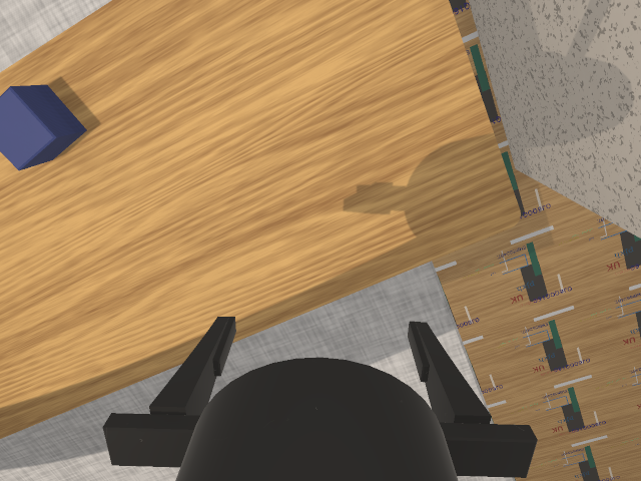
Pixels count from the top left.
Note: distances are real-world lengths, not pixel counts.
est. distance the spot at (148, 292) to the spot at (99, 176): 9.0 centimeters.
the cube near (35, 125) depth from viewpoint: 23.8 centimeters.
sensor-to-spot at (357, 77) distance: 25.4 centimeters.
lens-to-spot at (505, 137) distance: 105.8 centimeters.
